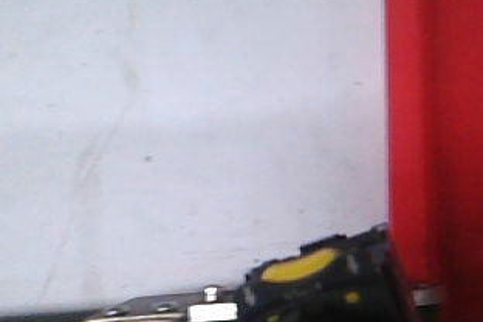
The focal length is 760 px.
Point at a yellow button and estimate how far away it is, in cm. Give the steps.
Location: (296, 270)
Opposite edges: (262, 279), (336, 256)
Span in pixels = √((336 - 262)² + (279 - 256)²) = 77 px
Actual span ≈ 1.2 cm
Depth = focal length · actual span / span in pixels = 760 · 1.2 / 77 = 11.8 cm
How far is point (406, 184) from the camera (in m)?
0.273
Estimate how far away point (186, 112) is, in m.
0.307
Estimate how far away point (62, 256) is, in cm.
30.3
